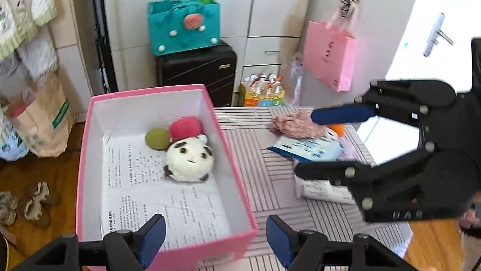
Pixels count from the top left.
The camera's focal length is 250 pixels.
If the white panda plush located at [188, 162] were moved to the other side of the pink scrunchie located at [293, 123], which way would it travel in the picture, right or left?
right
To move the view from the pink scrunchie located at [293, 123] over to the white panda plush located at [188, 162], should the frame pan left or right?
left
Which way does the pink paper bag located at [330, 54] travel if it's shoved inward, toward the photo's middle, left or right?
left
